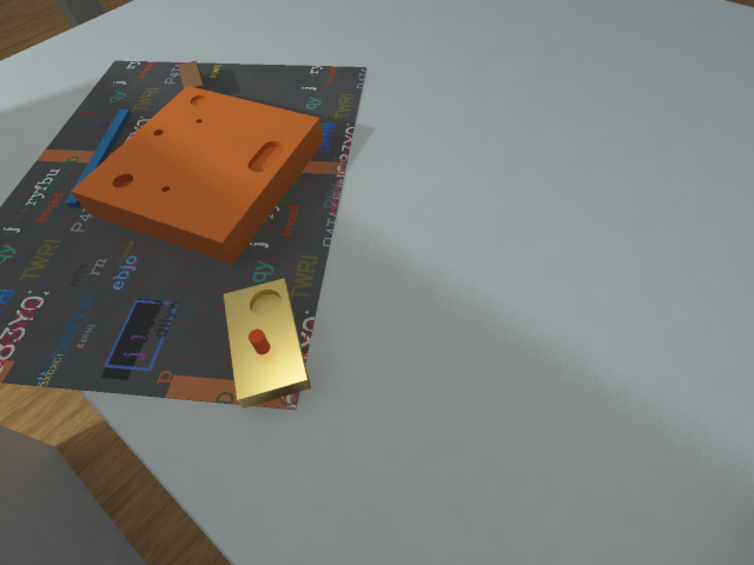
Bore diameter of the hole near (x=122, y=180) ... 21 mm
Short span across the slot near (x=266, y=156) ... 26 mm
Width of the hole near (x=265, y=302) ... 28 mm
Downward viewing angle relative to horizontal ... 56 degrees
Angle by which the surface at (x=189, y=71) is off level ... 0 degrees
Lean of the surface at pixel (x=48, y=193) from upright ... 90 degrees
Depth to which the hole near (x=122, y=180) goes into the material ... 11 mm
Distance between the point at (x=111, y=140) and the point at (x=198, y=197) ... 198 mm
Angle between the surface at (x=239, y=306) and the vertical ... 90 degrees
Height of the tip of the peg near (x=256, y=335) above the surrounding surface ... 22 mm
